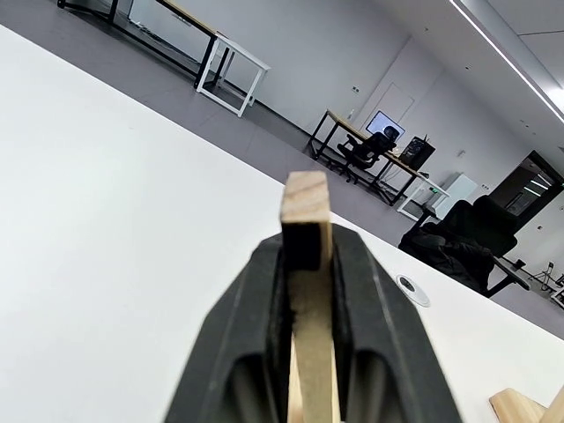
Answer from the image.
(1) 0.1 meters — is the crossbar seen at column 307, row 198 closer than that to the camera? (yes/no)
Solution: yes
(2) 0.14 meters — is the surface at column 390, row 289 closer than that to the camera? (yes/no)
Solution: yes
(3) 0.042 meters — is the surface at column 293, row 214 closer than that to the camera? (yes/no)
Solution: no
(4) 0.15 meters — is the surface at column 342, row 406 closer than that to the camera? (yes/no)
Solution: yes
(5) 0.37 meters — is the surface at column 236, row 163 closer than that to the camera? (yes/no)
Solution: no
